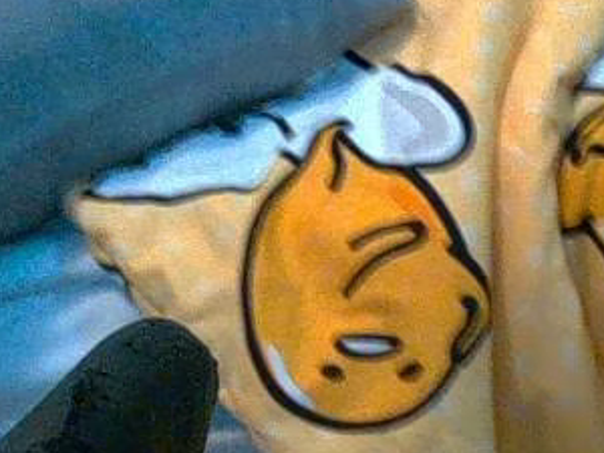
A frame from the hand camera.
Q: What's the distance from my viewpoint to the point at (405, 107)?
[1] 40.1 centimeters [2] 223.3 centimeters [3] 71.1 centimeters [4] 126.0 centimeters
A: [1] 40.1 centimeters
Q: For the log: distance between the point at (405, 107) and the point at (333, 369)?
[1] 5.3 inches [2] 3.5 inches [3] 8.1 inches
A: [1] 5.3 inches
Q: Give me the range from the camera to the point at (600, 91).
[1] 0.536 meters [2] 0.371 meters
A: [2] 0.371 meters
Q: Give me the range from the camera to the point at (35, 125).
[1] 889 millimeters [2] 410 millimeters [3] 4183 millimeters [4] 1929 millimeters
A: [2] 410 millimeters
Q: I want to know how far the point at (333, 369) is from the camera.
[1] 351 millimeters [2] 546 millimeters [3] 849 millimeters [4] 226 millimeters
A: [1] 351 millimeters
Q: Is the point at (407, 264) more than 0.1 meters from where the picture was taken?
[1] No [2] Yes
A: [2] Yes
